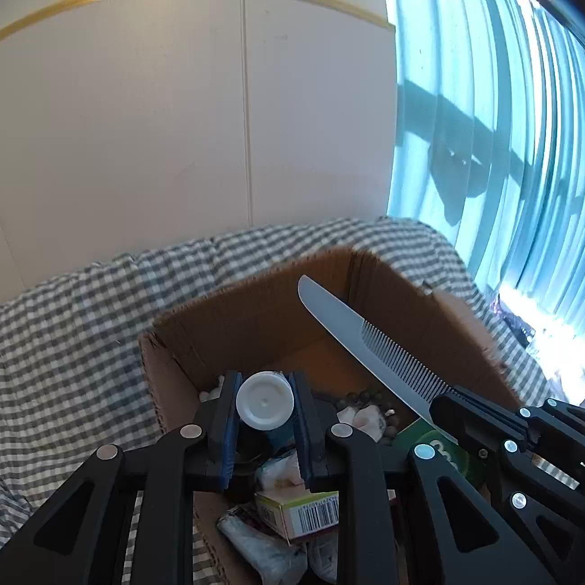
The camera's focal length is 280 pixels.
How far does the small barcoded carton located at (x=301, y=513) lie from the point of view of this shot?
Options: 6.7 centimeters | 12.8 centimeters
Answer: 12.8 centimeters
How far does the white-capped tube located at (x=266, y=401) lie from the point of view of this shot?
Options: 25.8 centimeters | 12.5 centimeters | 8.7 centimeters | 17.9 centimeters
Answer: 8.7 centimeters
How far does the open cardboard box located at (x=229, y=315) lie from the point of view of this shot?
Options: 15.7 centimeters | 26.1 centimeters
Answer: 26.1 centimeters
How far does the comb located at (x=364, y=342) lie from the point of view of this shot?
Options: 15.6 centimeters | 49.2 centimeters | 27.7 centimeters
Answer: 15.6 centimeters
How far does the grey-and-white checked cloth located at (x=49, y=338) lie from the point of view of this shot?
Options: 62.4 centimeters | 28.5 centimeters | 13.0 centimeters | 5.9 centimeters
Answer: 28.5 centimeters
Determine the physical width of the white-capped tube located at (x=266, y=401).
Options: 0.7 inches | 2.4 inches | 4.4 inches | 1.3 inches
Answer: 0.7 inches
